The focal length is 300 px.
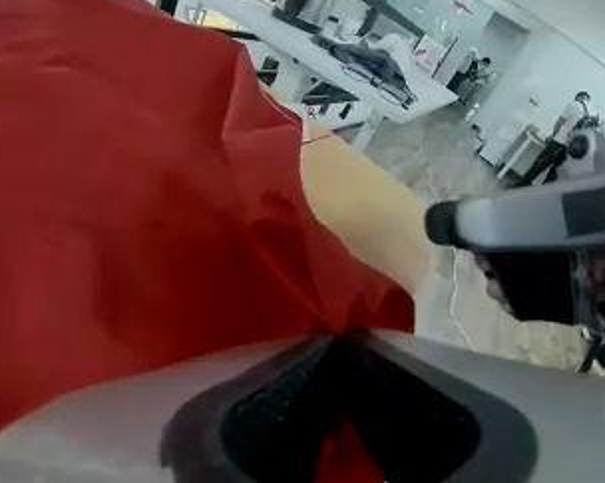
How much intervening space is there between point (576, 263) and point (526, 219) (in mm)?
63

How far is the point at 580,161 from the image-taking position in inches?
5.58

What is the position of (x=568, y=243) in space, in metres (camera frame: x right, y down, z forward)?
(0.116, 0.006, 0.105)

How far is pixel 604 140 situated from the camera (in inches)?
5.02

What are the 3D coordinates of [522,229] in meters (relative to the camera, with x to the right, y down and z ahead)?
(0.096, -0.002, 0.113)

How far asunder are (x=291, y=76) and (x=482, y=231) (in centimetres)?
63.2

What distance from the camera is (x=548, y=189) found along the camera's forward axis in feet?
0.36

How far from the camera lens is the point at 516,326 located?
149.9cm

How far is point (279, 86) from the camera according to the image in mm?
648

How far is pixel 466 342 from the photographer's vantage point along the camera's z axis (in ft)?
4.30

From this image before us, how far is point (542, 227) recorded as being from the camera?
4.31 inches

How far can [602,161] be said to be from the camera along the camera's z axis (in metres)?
0.12

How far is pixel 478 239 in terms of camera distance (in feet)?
0.40

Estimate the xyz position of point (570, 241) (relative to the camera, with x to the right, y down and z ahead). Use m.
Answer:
(0.117, 0.005, 0.105)
